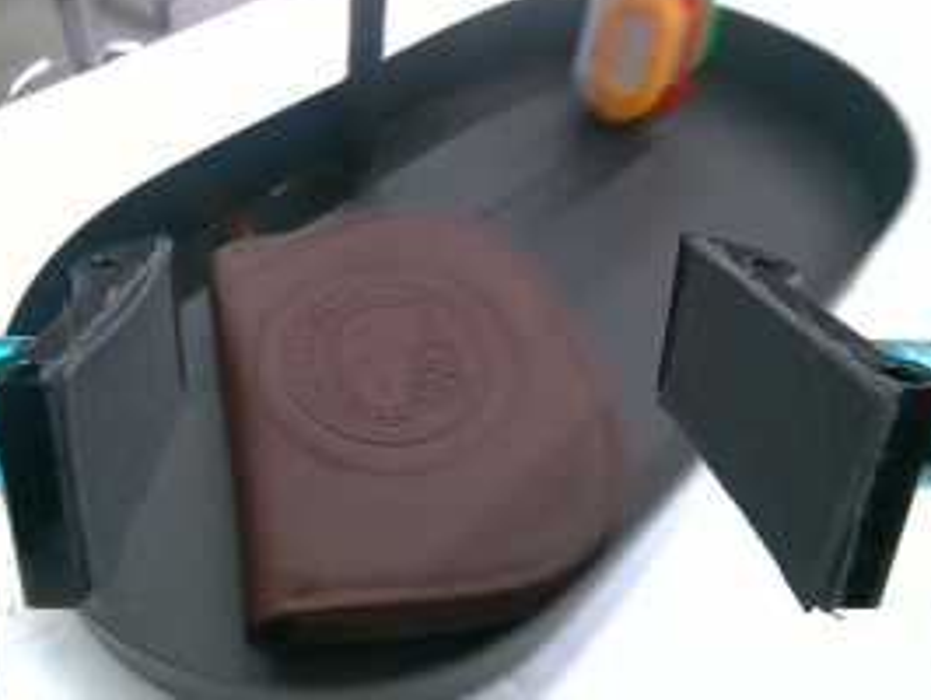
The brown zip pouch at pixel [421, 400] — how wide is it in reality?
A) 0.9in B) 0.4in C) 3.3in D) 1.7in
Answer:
C
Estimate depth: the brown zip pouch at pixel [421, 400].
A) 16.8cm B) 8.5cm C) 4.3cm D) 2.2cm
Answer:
A
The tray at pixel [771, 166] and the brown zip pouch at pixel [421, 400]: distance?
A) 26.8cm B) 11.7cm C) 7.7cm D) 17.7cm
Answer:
D
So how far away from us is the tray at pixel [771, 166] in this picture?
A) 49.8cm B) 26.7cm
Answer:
B
